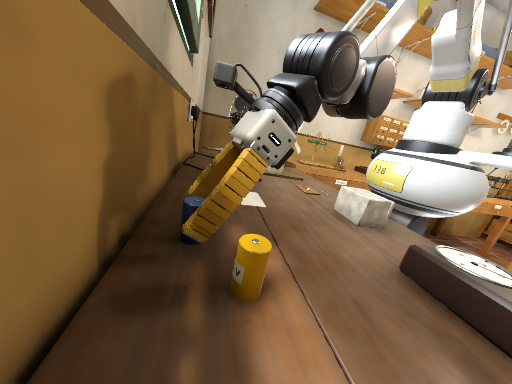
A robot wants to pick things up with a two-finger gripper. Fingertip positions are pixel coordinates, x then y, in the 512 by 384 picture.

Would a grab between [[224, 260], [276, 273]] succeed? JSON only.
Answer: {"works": true}

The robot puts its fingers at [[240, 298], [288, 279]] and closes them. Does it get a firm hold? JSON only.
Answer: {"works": false, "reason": "slips"}

